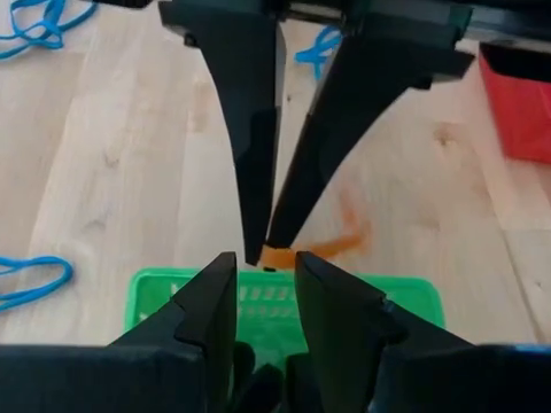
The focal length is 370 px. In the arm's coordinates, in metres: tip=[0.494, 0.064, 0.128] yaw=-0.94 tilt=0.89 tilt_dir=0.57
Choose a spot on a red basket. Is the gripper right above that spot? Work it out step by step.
Red basket: at (545, 113)
Going straight down, the gripper lands at: (236, 352)
Offset right in the picture ≈ 0.213 m
Offset up in the picture ≈ 0.151 m
Picture right, in the arm's axes = (cos(yaw), sin(yaw)) = (cos(-0.94), sin(-0.94)) = (0.590, -0.808)
Picture up, in the arm's axes = (-sin(yaw), cos(yaw)) = (0.808, 0.590)
Move = offset right × picture right + offset up × picture up = 0.213 × (0.590, -0.808) + 0.151 × (0.808, 0.590) = (0.248, -0.083) m
Target = tip + move = (0.494, 0.064) + (0.248, -0.083) = (0.742, -0.019) m
Length of the move = √(0.248² + (-0.083)²) = 0.262 m
Lined up (within 0.02 m)? 0.262 ≥ 0.02, so no
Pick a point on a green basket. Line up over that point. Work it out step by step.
Green basket: at (270, 328)
Going straight down, the gripper lands at: (236, 352)
Offset right in the picture ≈ 0.020 m
Offset up in the picture ≈ 0.012 m
Picture right, in the arm's axes = (cos(yaw), sin(yaw)) = (cos(-0.94), sin(-0.94)) = (0.590, -0.808)
Picture up, in the arm's axes = (-sin(yaw), cos(yaw)) = (0.808, 0.590)
Move = offset right × picture right + offset up × picture up = 0.020 × (0.590, -0.808) + 0.012 × (0.808, 0.590) = (0.021, -0.009) m
Target = tip + move = (0.494, 0.064) + (0.021, -0.009) = (0.515, 0.055) m
Length of the move = √(0.021² + (-0.009)²) = 0.023 m
Lined up before the move (within 0.02 m)? 0.023 ≥ 0.02, so no
